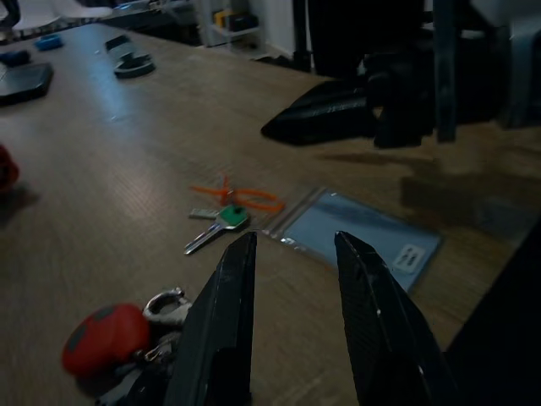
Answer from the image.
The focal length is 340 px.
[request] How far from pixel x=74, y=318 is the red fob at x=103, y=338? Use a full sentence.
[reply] A string stretched from the red fob at x=103, y=338 to pixel x=74, y=318 would measure 49 millimetres.
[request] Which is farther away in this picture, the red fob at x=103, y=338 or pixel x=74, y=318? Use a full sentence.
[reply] Ranking the red fob at x=103, y=338 and pixel x=74, y=318 by depth, the farther comes out as pixel x=74, y=318.
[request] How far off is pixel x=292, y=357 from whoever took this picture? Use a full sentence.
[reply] The camera sees pixel x=292, y=357 at a depth of 171 millimetres.
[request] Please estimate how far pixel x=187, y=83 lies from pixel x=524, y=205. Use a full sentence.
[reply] Pixel x=524, y=205 lies at a distance from pixel x=187, y=83 of about 446 millimetres.
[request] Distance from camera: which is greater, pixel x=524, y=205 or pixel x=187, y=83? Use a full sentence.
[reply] Of pixel x=524, y=205 and pixel x=187, y=83, the more distant from the viewpoint is pixel x=187, y=83.
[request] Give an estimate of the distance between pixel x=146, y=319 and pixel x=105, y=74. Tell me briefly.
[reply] Straight-line distance, pixel x=146, y=319 to pixel x=105, y=74: 538 millimetres.
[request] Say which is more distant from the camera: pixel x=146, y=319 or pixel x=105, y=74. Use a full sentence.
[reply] Between pixel x=146, y=319 and pixel x=105, y=74, the one lying at greater depth is pixel x=105, y=74.
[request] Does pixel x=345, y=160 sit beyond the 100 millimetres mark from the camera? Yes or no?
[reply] yes
